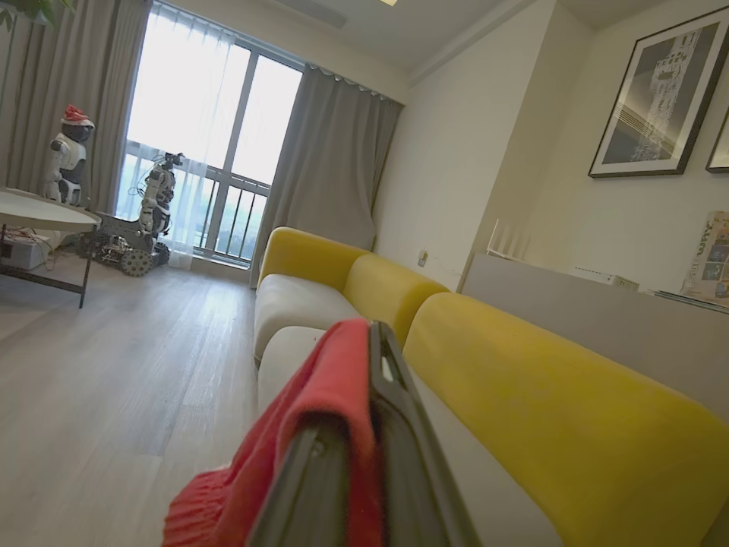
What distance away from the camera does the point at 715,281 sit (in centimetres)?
104.3

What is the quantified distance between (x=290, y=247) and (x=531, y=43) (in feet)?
6.47

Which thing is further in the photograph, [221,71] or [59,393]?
[221,71]

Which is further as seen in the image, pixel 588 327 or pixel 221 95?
pixel 221 95

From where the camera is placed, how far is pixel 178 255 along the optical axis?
342.3 centimetres

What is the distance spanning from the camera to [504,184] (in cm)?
200.7

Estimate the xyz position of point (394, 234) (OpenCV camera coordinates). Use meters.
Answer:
(0.241, -0.316, 3.065)

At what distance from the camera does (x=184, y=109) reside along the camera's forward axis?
3304 millimetres

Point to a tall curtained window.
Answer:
(204, 153)

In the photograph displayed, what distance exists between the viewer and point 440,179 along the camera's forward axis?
2.59m

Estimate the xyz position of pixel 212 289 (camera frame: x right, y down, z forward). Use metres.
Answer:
(-1.249, 0.136, 3.072)

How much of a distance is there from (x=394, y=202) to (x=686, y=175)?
6.955 ft

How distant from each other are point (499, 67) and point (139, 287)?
2743 millimetres

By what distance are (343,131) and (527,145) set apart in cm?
199.7

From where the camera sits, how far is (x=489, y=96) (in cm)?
229.3

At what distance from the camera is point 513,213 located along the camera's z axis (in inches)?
80.08

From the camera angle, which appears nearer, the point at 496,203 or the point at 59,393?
the point at 59,393

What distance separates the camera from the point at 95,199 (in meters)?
3.03
